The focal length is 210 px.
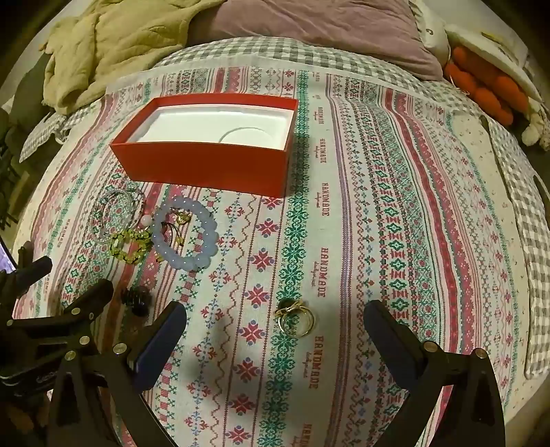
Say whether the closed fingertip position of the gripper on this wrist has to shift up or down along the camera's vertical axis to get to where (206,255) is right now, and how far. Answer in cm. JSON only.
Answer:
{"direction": "up", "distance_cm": 2.5}

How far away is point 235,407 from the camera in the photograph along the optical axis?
115 mm

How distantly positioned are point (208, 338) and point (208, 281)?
0.044 meters

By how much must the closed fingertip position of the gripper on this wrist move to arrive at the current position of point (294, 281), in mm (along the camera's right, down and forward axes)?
(13, -6, 31)

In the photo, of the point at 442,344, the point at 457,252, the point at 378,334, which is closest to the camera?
the point at 378,334

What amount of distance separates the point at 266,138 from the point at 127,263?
17.3 centimetres

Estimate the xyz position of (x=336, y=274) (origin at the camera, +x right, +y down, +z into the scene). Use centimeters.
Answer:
(4.7, 2.6, 16.1)

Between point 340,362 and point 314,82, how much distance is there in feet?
1.292

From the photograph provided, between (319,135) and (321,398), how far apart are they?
267mm

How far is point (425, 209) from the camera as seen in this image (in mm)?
189

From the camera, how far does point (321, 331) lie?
0.469 ft

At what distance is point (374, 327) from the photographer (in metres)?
0.092

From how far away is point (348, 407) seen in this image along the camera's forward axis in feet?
0.376

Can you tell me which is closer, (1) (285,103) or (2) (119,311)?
(2) (119,311)

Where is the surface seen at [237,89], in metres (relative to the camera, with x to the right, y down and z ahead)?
(-0.069, -0.267, 0.297)

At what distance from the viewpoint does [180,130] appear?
0.604 feet

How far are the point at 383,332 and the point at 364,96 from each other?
38.1cm

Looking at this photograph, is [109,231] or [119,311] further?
[109,231]

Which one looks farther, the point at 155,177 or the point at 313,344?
the point at 155,177

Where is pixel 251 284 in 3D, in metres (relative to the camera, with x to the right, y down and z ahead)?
(-0.019, 0.032, 0.159)

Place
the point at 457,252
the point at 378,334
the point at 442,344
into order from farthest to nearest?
the point at 457,252 > the point at 442,344 > the point at 378,334

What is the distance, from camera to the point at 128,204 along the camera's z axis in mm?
183

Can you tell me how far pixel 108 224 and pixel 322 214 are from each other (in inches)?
8.61

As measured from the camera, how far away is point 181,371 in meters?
0.124

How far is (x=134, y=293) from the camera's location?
140 millimetres

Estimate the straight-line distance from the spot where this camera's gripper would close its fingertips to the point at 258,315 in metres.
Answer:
0.030

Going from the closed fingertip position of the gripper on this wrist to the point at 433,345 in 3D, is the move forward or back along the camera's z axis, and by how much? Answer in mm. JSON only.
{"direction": "back", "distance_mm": 69}
